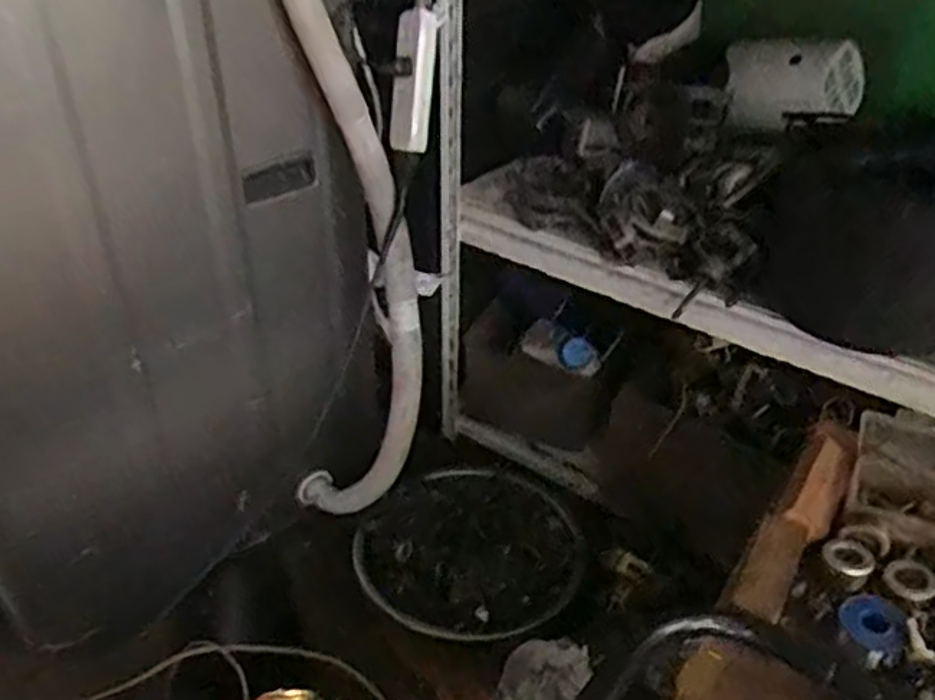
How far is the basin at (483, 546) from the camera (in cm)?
108.6
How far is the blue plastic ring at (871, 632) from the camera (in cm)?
66.6
